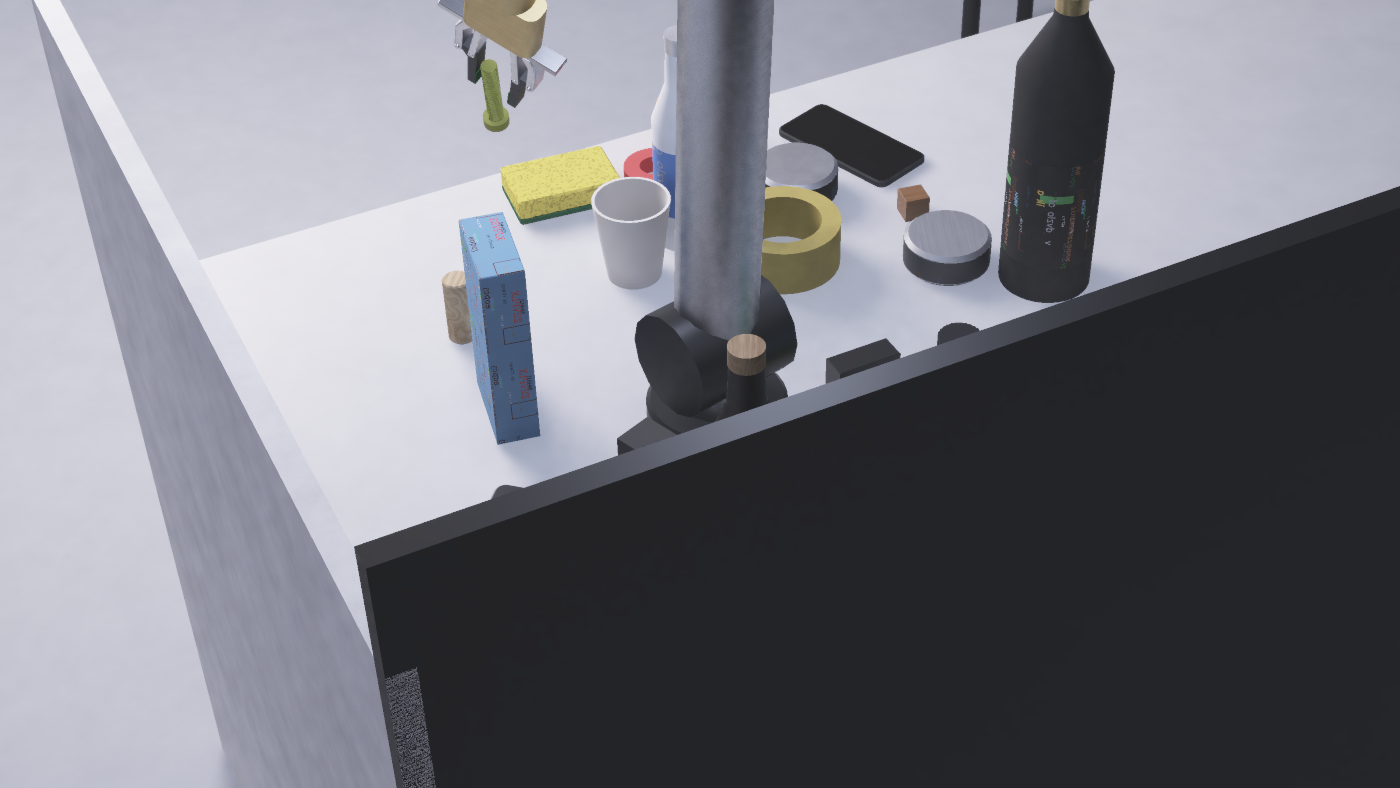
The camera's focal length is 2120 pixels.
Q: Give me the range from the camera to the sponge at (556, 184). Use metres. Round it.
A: About 2.1 meters from the camera.
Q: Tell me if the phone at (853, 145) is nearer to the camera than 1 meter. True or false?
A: False
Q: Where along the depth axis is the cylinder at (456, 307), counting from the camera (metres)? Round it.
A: It's 2.0 meters away.
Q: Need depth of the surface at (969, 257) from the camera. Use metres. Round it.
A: 2.0 meters or so.
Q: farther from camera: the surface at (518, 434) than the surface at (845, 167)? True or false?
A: False
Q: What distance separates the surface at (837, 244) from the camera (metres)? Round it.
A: About 2.0 meters.
